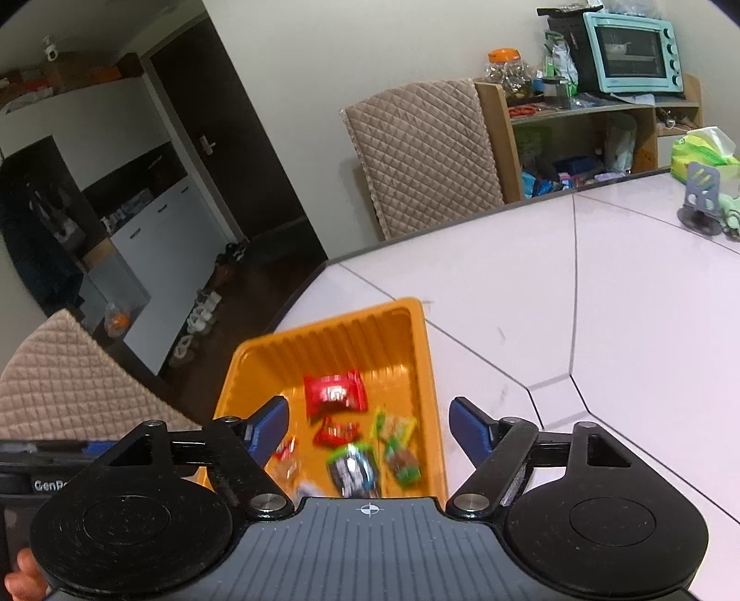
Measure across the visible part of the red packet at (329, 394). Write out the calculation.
Physical size ≈ 6.1 cm
Opposite edges: (306, 398), (365, 390)
Size in the image = √((365 − 306)² + (398 − 390)²) = 60 px
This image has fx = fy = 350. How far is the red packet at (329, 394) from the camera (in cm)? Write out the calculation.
Distance = focal length × physical size / size in the image = 350 × 6.1 / 60 = 35.6 cm
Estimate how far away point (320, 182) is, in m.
1.315
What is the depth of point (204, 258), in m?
2.582
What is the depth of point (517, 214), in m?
0.516
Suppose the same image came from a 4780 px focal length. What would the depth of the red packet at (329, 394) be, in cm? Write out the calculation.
Distance = focal length × physical size / size in the image = 4780 × 6.1 / 60 = 486.0 cm
